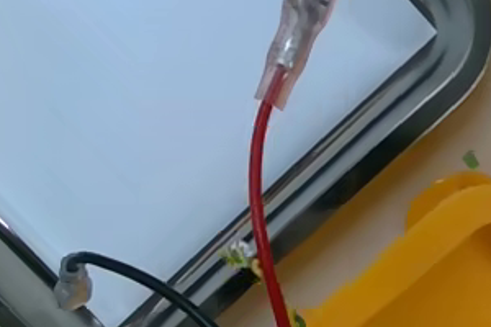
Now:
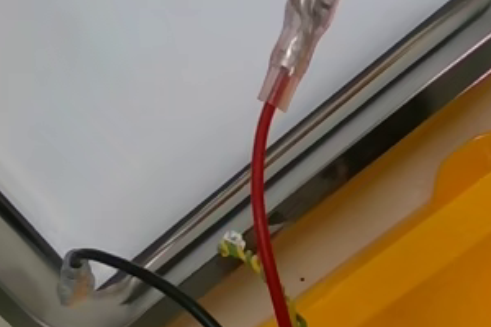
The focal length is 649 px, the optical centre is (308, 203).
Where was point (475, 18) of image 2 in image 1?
[426, 78]
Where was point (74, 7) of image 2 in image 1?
[90, 86]
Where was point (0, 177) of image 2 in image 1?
[30, 234]
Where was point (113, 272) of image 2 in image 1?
[129, 313]
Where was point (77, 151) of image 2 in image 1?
[95, 208]
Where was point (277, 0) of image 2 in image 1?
[259, 72]
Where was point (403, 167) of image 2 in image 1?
[378, 208]
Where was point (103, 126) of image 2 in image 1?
[117, 185]
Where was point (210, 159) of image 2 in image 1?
[209, 209]
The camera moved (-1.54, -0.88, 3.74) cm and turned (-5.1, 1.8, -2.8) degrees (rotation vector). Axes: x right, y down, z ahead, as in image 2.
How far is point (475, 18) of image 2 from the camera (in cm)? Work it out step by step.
Same point in image 1: (426, 78)
Lens distortion: small
With the camera's turn undone = (426, 78) rotated by (5.1, -1.8, 2.8) degrees = (415, 23)
Disparity in x = 415 - 475 = -60 px
Pixels from centre = 415 - 308 = 107 px
Depth = (focal length × move right - pixels from centre × move ahead) / disparity = (649 × (-1.54) - 107 × 3.74) / (-60) = (-999.46 - 400.18) / (-60) = -1399.64 / (-60) = 23.3 cm
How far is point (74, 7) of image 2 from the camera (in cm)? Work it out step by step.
Same point in image 1: (90, 86)
Lens distortion: small
With the camera's turn undone = (90, 86) rotated by (5.1, -1.8, 2.8) degrees = (70, 12)
Disparity in y = 12 - 7 = 5 px, too small to triangulate
Estimated depth ≈ 24.7 cm
